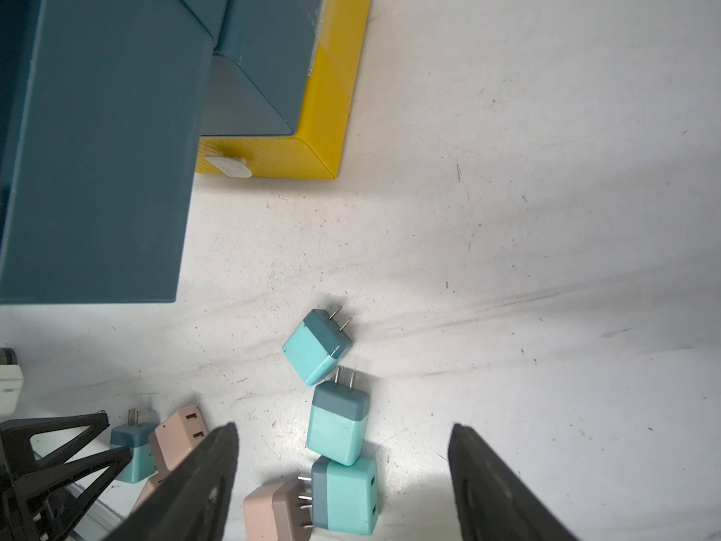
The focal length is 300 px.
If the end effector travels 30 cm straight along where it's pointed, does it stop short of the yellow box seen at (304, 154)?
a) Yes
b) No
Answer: b
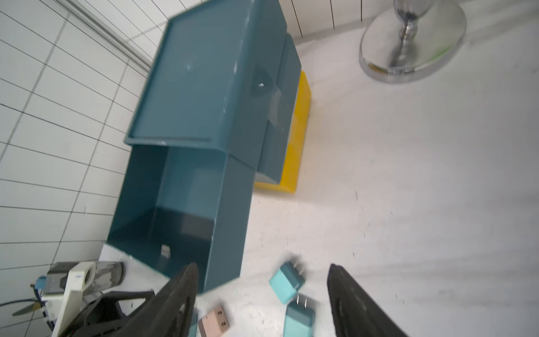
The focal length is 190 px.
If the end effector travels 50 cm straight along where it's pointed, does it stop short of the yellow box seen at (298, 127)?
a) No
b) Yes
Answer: a
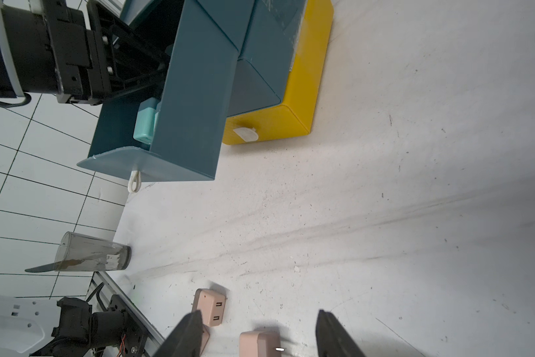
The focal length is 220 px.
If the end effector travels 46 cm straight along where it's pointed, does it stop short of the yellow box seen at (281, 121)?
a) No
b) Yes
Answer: a
